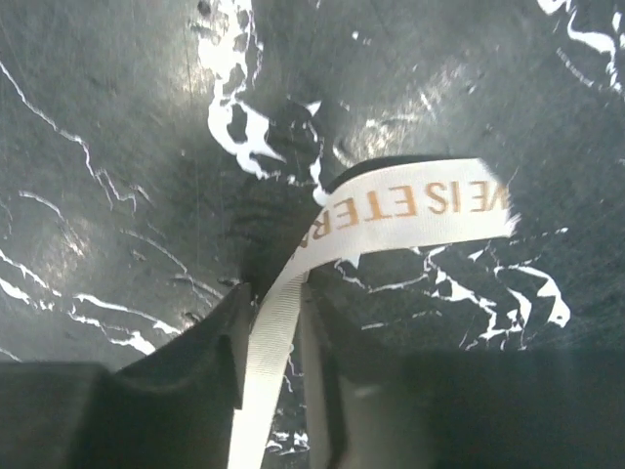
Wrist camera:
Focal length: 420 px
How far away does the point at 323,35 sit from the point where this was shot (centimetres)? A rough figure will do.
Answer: Approx. 12 cm.
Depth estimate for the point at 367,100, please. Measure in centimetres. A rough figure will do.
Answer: Approx. 13 cm.
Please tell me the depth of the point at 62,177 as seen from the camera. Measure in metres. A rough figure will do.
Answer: Approx. 0.13 m.
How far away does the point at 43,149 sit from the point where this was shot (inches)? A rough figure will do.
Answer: Approx. 5 in.
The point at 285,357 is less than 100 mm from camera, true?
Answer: No.
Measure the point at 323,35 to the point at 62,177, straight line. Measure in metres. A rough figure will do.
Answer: Approx. 0.09 m.
